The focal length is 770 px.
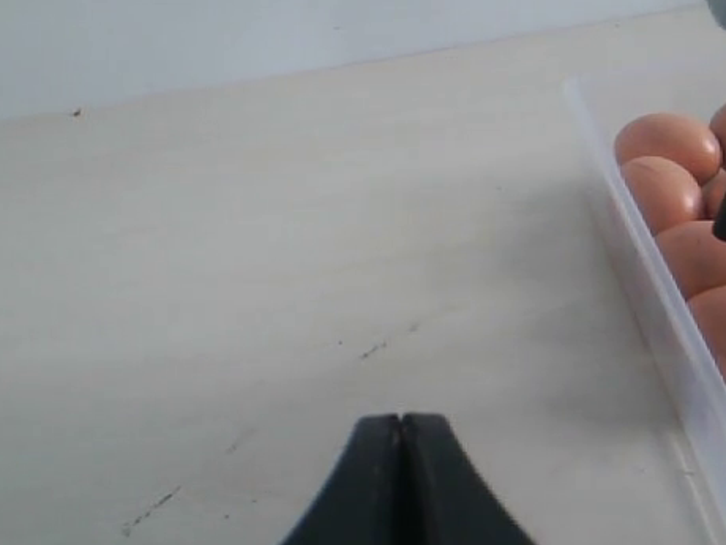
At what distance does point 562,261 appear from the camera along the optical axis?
0.401m

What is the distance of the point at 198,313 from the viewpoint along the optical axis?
0.417m

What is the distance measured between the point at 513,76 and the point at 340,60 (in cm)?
15.3

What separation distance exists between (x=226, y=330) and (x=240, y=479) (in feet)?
0.325

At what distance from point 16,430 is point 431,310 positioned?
20.2cm

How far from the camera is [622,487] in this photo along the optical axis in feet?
0.946

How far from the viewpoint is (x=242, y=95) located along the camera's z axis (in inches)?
25.30

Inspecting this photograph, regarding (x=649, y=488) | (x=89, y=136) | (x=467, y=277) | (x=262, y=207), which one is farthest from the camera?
(x=89, y=136)

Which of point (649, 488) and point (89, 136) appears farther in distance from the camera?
point (89, 136)

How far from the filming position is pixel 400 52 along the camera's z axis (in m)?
0.653

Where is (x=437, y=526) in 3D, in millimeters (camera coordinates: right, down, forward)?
(8, 27, 84)

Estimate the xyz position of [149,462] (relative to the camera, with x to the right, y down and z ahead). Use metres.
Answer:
(-0.091, 0.081, 0.337)

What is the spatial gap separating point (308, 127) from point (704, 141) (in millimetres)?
289

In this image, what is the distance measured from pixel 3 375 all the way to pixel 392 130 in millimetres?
295

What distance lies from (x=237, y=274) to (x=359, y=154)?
0.142m

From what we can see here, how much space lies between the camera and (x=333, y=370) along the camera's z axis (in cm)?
36.6

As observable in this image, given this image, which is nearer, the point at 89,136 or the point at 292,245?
the point at 292,245

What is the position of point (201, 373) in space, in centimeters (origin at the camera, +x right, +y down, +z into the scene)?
(-7.8, 4.9, 37.8)

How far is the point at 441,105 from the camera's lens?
0.572m

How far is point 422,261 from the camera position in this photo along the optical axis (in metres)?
0.421

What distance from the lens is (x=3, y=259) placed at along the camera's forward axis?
1.613 ft

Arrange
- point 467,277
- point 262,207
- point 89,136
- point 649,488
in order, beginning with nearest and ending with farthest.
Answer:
point 649,488
point 467,277
point 262,207
point 89,136

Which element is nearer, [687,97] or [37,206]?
[687,97]
